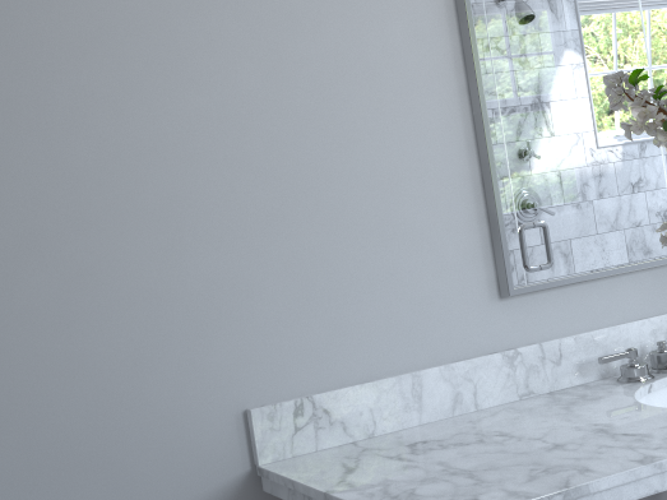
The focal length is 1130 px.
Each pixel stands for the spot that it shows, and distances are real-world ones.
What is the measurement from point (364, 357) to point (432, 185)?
392 mm

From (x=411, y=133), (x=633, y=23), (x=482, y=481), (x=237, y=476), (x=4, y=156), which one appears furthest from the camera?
(x=633, y=23)

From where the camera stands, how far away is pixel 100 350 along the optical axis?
6.78 feet

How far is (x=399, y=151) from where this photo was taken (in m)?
2.35

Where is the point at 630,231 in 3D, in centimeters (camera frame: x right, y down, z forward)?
(67, -4, 258)

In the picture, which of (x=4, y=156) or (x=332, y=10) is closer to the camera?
(x=4, y=156)

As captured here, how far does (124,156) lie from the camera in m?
2.10

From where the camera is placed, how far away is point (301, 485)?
200cm

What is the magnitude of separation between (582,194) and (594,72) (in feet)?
0.92

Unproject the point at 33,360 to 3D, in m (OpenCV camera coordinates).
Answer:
(-0.54, 0.20, 2.01)

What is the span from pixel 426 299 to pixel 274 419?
0.42 m

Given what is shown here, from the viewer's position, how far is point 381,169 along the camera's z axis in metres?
2.34

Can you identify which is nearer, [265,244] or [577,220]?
[265,244]

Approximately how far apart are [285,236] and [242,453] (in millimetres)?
427

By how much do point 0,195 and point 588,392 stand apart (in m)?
1.27

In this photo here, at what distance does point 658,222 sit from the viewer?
8.58 ft

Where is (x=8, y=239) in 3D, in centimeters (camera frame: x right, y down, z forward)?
(-58, -2, 200)

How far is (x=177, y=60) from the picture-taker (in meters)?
2.15

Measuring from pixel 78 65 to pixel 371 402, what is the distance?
0.88 meters

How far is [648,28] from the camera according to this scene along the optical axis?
2.62 m

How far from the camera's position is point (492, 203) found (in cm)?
243

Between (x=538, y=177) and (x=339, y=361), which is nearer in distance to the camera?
(x=339, y=361)

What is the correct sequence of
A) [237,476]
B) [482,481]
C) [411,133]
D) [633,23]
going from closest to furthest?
[482,481], [237,476], [411,133], [633,23]
